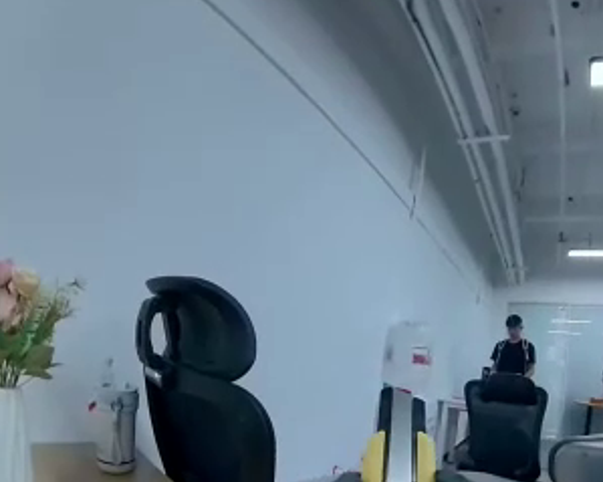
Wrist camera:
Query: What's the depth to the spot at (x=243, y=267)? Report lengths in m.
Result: Roughly 1.072 meters.
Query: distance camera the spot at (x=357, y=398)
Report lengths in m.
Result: I'd say 1.431 meters.
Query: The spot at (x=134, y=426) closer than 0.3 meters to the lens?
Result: no
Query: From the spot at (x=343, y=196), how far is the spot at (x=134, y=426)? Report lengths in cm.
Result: Around 127.5 centimeters, point to point.
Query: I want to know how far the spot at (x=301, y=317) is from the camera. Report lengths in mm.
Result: Roughly 1231 millimeters.
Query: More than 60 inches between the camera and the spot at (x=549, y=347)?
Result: yes
